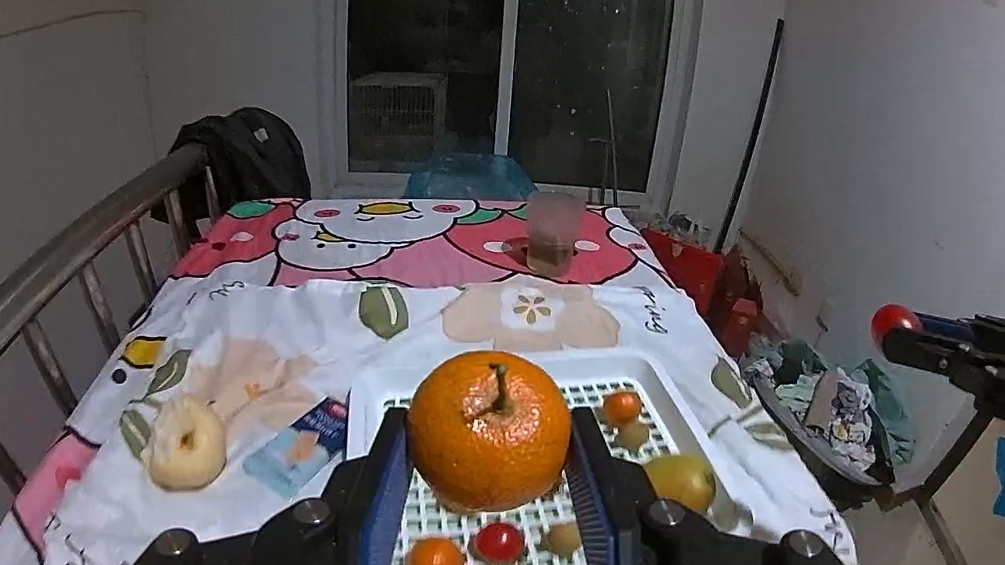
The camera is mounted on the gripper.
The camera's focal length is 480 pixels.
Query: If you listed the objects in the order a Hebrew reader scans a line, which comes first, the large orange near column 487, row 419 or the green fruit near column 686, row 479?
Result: The green fruit.
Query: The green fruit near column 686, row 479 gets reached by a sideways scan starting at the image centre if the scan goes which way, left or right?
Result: Right.
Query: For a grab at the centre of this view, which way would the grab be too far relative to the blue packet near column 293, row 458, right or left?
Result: Right.
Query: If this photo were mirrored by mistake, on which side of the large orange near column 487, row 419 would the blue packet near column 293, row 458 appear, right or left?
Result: Right.
